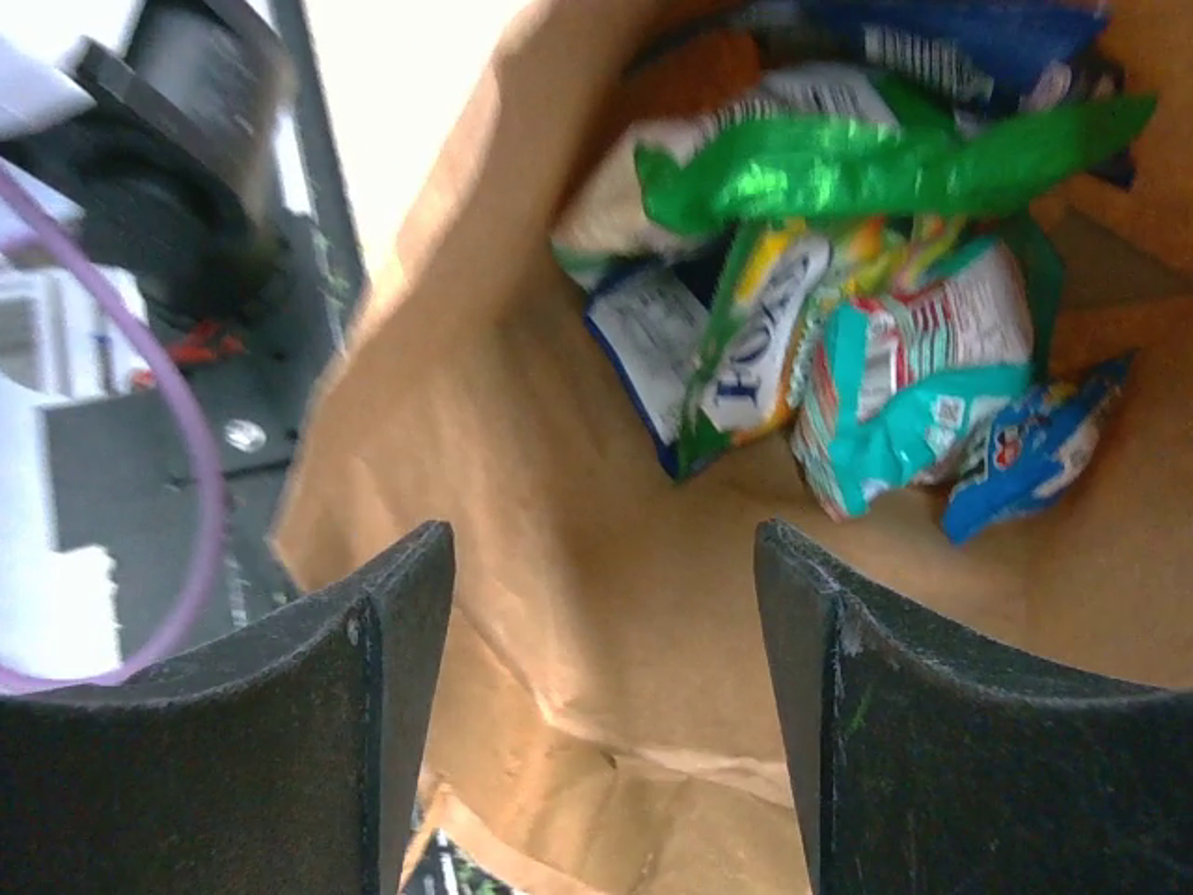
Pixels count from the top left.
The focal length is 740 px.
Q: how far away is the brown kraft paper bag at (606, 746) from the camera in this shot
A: That's 24.0 cm.
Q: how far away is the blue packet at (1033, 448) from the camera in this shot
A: That's 28.7 cm.
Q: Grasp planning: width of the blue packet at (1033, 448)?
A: Approximately 4.3 cm.
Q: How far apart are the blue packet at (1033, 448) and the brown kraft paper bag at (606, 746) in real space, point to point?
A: About 20.1 cm, straight-line.
